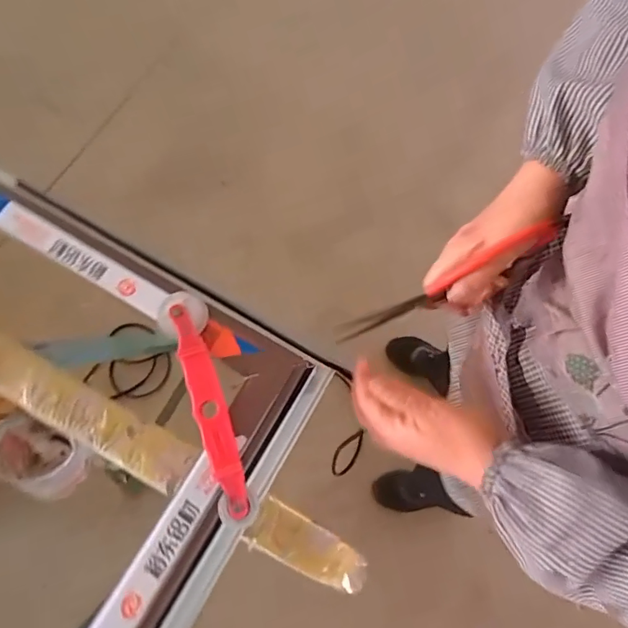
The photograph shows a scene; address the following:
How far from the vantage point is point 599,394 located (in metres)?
0.329

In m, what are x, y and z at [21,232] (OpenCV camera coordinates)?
(-0.282, -0.079, 0.450)

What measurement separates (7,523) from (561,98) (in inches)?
67.82

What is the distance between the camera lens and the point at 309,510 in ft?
4.448

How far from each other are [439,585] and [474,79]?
1.331 meters

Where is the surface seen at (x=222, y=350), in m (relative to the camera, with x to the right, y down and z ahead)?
(-0.083, 0.033, 0.424)

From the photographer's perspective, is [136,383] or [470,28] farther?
[136,383]

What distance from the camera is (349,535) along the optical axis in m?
1.372

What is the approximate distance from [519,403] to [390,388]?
14.0 cm

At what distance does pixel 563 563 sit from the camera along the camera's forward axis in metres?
0.289

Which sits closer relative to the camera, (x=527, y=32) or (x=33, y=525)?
(x=527, y=32)

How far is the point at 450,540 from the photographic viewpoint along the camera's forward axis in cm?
139.7

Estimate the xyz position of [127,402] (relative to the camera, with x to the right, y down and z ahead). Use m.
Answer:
(-0.524, 0.249, 1.313)

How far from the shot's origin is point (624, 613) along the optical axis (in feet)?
0.975

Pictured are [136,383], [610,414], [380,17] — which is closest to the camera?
[610,414]

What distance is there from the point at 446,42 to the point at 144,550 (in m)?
0.736

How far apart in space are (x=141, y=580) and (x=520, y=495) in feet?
0.968

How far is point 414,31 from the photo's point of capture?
660 millimetres

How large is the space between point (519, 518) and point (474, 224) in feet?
0.716

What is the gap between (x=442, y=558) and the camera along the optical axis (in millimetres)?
1384

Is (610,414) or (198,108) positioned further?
(198,108)

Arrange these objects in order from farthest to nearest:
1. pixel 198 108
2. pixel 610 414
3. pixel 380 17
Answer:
pixel 198 108 > pixel 380 17 > pixel 610 414

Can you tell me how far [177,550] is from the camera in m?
0.374
